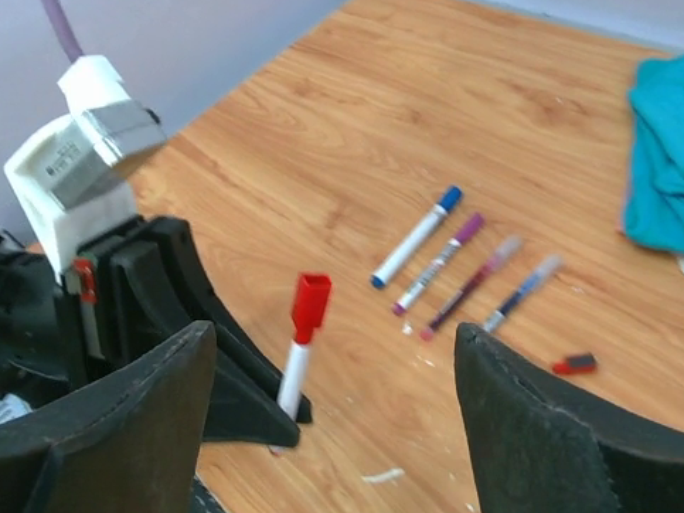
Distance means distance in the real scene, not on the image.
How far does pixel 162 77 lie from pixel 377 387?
575 millimetres

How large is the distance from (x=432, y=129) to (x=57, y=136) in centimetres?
52.8

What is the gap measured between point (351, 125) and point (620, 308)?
1.299 feet

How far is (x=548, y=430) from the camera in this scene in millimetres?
81

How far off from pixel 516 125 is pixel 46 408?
0.641 m

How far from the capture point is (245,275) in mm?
608

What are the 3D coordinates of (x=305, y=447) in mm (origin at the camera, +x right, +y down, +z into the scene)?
(-32, 165, 475)

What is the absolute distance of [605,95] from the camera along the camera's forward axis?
64.6 cm

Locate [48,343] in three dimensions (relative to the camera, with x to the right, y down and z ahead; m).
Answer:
(-0.136, 0.040, 0.253)

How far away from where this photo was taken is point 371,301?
1.805 feet

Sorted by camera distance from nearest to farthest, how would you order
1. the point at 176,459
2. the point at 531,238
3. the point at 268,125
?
1. the point at 176,459
2. the point at 531,238
3. the point at 268,125

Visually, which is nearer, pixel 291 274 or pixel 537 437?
pixel 537 437

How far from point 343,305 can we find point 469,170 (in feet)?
0.705

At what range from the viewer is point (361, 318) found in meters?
0.540

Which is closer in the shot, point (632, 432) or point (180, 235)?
point (632, 432)

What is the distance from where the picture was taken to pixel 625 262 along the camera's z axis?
1.673ft

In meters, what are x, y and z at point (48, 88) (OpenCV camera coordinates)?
(-0.379, -0.217, 0.707)

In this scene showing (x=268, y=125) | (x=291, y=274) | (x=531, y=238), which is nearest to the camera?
(x=531, y=238)

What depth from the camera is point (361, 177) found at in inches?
25.87

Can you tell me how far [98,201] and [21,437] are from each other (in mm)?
188

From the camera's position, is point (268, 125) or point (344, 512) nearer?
point (344, 512)

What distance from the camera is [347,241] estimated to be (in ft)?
1.976

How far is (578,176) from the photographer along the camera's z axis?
0.583 meters
